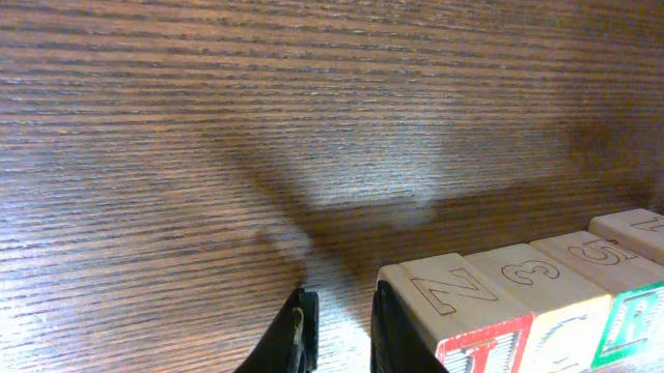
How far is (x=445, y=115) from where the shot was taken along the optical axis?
92 mm

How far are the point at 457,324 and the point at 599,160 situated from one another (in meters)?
0.087

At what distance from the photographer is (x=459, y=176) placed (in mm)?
101

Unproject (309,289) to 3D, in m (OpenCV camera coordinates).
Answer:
(-0.007, 0.030, 0.098)

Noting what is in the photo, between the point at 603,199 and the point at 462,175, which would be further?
the point at 603,199

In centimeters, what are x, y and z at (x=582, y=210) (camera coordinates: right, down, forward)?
(9.4, 0.9, 12.6)

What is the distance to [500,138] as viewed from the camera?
0.332 ft

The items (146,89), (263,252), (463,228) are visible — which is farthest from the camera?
(463,228)

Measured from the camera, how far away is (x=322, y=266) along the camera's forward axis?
0.096 metres

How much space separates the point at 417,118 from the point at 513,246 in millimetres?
63

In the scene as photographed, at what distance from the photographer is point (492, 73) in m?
0.092

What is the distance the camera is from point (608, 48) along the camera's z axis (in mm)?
102

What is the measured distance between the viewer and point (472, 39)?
87 mm

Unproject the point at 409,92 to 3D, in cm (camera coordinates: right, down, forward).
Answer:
(2.0, -2.4, 8.6)

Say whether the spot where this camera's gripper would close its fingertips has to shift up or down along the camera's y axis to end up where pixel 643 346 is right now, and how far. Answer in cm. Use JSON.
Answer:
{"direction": "down", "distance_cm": 1.9}

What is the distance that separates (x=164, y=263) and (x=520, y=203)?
110 mm

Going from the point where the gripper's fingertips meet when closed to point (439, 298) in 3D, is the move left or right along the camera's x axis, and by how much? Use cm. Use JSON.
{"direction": "right", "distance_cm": 2.9}

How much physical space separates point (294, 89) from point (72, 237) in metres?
0.058

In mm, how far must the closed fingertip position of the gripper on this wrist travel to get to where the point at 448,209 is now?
46

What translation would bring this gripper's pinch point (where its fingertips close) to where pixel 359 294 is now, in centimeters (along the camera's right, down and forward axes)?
(0.9, 0.0, 0.9)

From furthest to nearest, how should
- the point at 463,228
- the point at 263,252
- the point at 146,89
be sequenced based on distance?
the point at 463,228
the point at 263,252
the point at 146,89

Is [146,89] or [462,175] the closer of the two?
[146,89]

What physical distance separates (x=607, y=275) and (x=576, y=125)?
0.158 ft

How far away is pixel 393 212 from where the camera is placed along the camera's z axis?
0.321ft

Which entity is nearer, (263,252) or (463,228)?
(263,252)

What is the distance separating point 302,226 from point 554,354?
8.1cm

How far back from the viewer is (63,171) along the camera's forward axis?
0.222 feet
